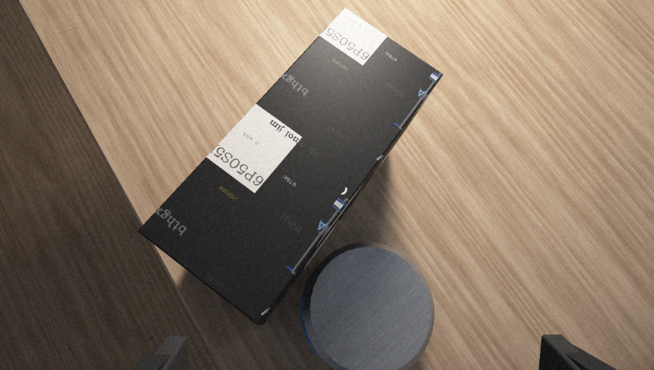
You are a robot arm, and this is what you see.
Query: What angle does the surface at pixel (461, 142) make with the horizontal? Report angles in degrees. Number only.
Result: 0
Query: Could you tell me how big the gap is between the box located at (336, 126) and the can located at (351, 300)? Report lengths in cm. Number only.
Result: 0.6
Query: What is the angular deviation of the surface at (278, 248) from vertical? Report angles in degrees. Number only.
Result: 90
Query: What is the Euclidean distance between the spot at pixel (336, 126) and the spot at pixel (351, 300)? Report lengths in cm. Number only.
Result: 11.4
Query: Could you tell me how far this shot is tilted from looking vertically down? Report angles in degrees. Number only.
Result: 20
